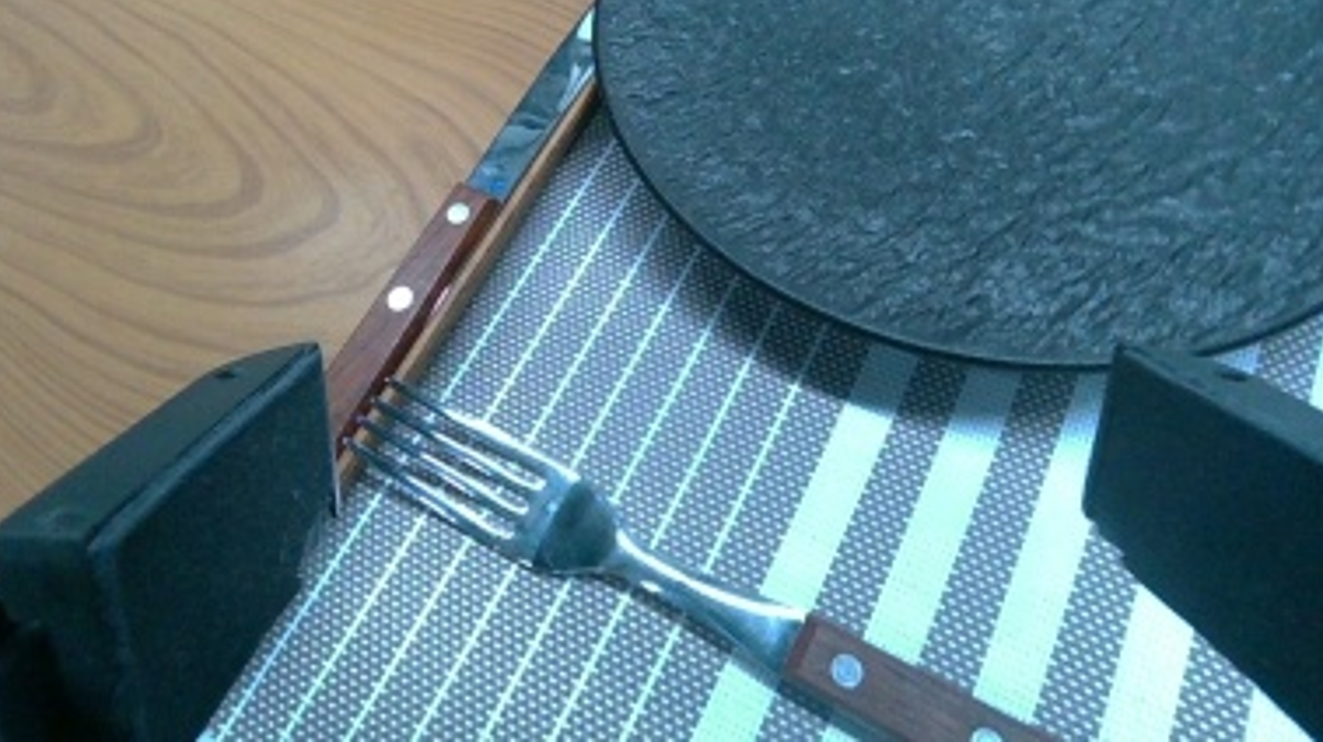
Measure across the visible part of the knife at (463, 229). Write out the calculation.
True size ≈ 1.5 cm
Endpoints: (439, 211), (484, 245)
Size in the image = √((484 - 439)² + (245 - 211)²) = 56 px
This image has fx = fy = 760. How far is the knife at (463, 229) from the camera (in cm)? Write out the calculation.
Distance from the camera = focal length × true size / size in the image = 760 × 1.5 / 56 = 20.4 cm
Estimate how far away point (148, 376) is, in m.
0.20
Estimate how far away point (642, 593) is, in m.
0.17
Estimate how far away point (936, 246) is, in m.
0.18
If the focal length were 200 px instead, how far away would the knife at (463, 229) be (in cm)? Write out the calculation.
Distance from the camera = focal length × true size / size in the image = 200 × 1.5 / 56 = 5.4 cm
